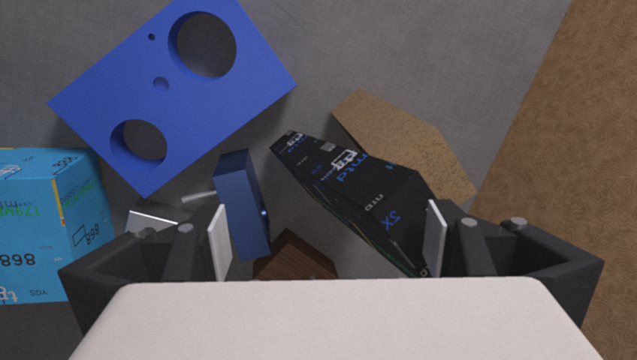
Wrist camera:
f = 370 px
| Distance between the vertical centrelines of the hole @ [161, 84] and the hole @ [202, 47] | 4.0 centimetres |
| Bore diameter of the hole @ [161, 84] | 1.1 centimetres |
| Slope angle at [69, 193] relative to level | 90 deg |
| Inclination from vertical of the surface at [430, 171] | 90 deg |
